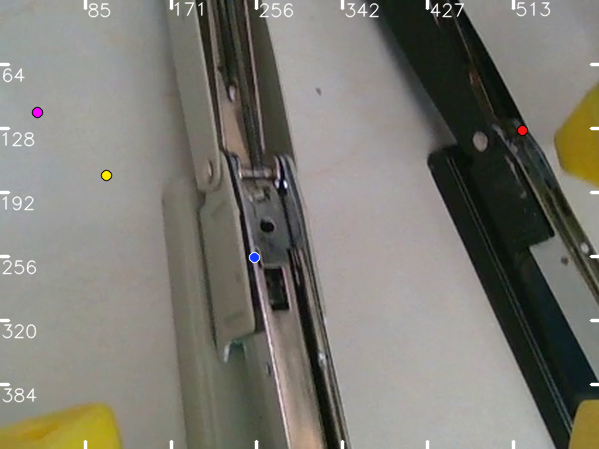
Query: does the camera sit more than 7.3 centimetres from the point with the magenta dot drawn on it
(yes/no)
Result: Yes
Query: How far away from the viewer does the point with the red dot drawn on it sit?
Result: 19.9 centimetres
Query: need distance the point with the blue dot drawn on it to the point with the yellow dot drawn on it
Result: 4.9 centimetres
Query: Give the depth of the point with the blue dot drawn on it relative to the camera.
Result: 13.1 centimetres
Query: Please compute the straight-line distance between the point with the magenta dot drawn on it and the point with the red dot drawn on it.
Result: 15.8 centimetres
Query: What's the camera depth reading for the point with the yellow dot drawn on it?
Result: 14.9 centimetres
